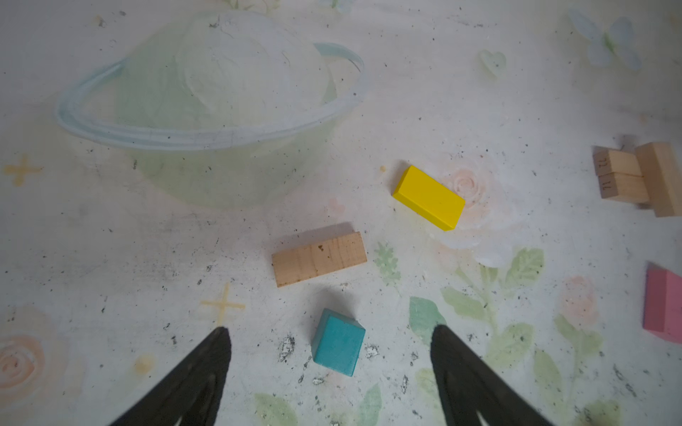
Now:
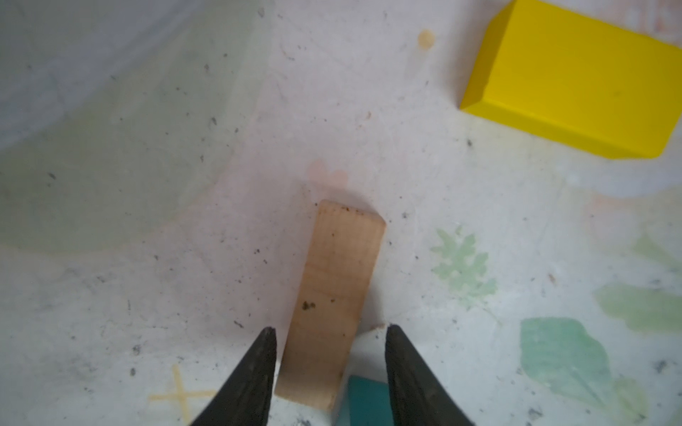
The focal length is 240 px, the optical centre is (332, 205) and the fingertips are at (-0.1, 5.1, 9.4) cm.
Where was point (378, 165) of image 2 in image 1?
[358, 207]
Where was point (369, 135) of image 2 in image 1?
[356, 195]
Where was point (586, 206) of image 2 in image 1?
[437, 248]
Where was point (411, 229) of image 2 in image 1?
[367, 238]
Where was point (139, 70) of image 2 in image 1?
[271, 142]
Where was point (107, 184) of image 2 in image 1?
[235, 179]
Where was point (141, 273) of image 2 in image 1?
[232, 225]
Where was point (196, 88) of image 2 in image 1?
[292, 156]
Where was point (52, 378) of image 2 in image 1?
[144, 275]
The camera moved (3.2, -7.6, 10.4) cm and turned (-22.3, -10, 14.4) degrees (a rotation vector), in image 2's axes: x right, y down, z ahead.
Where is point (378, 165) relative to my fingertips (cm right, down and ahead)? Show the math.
Match in image 1: (358, 207)
Lens distortion: small
Corrected for the turn = (358, 207) rotated by (22.3, 10, -14.4) degrees = (393, 94)
Parallax in y = 94 - 165 = -71 px
Pixels from centre = 94 - 205 = -111 px
Depth = (focal length * move down - pixels from centre * move ahead) / parallax = (240 * (-7.6) - (-111) * 10.4) / (-71) = (-1824 - (-1154.4)) / (-71) = -669.6 / (-71) = 9.4 cm
Right of the camera = (x - centre x) * depth / focal length = (378 - 332) * 9.4 / 240 = 1.8 cm
Down from the camera = (y - centre y) * depth / focal length = (165 - 205) * 9.4 / 240 = -1.6 cm
From the fingertips = (right, down, depth) - fingertips = (1.8, -1.6, 9.4) - (-0.1, 5.1, 9.4) = (1.9, -6.7, 0.0) cm
Is that point where the fingertips would close? no
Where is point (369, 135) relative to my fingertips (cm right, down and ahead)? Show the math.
Match in image 1: (356, 195)
Lens distortion: small
Corrected for the turn = (356, 195) rotated by (22.3, 10, -14.4) degrees = (388, 81)
Parallax in y = 81 - 135 = -54 px
Pixels from centre = 81 - 205 = -124 px
Depth = (focal length * move down - pixels from centre * move ahead) / parallax = (240 * (-7.6) - (-124) * 10.4) / (-54) = (-1824 - (-1289.6)) / (-54) = -534.4 / (-54) = 9.9 cm
Right of the camera: about 1.5 cm
Down from the camera: about -2.7 cm
From the fingertips = (right, down, depth) - fingertips = (1.5, -2.7, 9.9) - (-0.1, 5.1, 9.4) = (1.6, -7.8, 0.5) cm
Is that point where the fingertips would close? no
